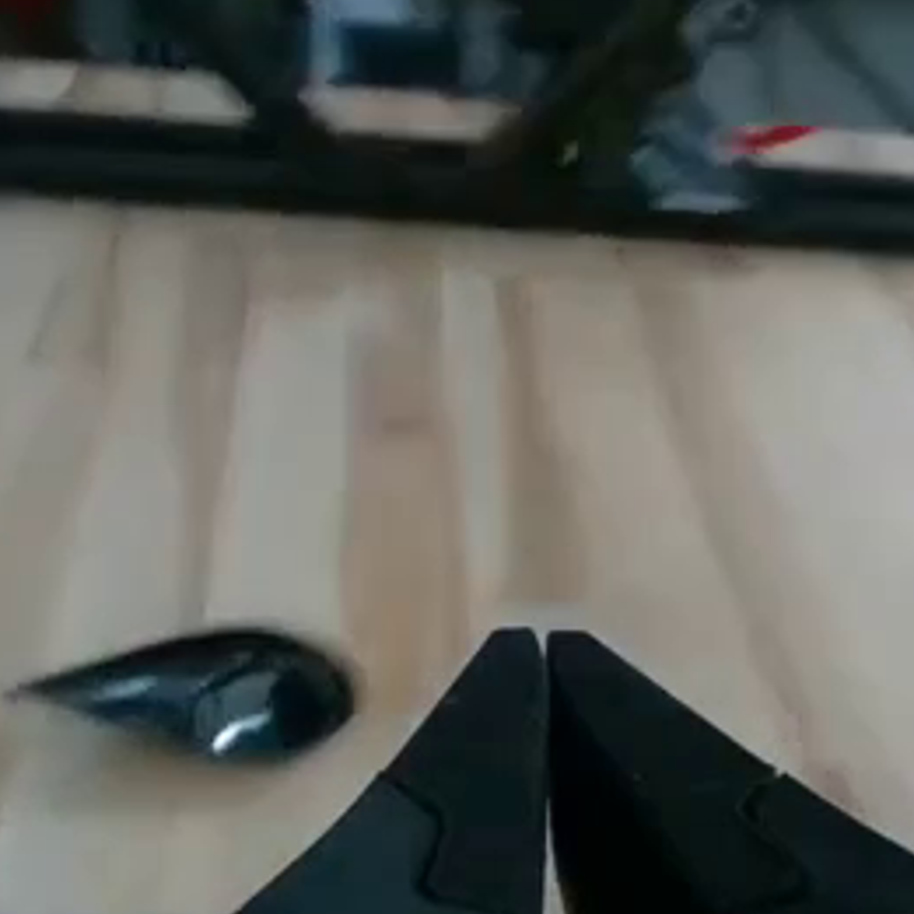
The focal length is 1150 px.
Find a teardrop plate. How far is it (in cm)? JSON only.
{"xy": [194, 698], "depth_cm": 32.4}
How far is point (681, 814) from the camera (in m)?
0.070
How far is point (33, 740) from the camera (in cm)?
32.5
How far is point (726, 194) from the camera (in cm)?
61.6
